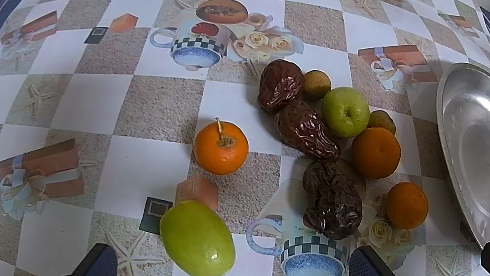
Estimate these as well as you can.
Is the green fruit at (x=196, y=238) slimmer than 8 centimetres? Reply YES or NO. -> YES.
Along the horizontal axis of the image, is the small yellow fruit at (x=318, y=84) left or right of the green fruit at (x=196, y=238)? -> Right.
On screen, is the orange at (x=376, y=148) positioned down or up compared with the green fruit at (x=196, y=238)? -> Up.
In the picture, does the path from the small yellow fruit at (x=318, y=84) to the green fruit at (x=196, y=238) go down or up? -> Down.
